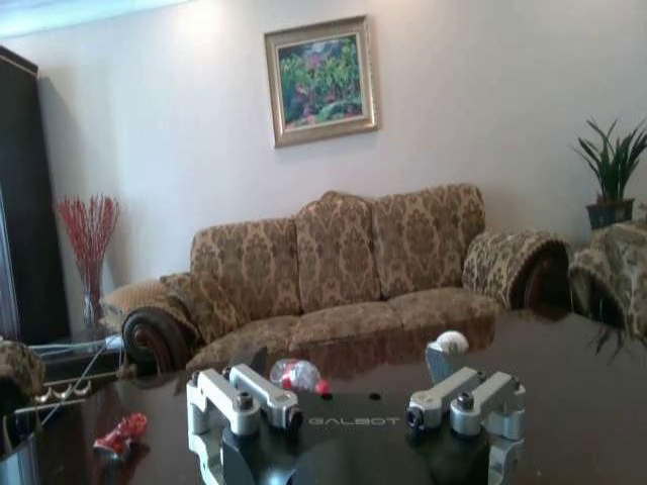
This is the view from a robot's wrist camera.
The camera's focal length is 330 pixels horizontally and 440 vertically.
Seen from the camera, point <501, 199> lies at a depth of 2.528 metres.
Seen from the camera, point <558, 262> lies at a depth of 1.609 metres.
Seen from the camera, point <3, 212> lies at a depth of 2.232 metres.
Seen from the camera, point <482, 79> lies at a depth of 2.517 metres.
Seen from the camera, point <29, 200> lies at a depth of 2.426 metres.
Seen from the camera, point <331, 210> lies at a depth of 2.322 metres.
